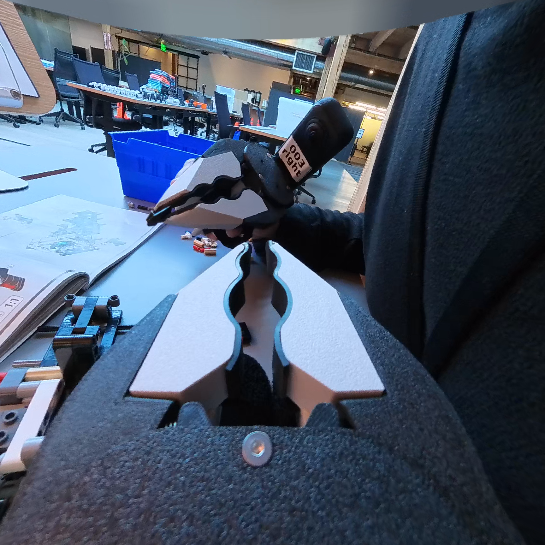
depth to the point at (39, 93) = 36.3cm.
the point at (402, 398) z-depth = 6.4cm.
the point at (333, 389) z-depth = 6.5cm.
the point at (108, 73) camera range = 362.4cm.
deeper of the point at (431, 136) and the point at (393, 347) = The point at (431, 136).
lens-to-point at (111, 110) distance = 276.3cm.
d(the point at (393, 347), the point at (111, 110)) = 373.3cm.
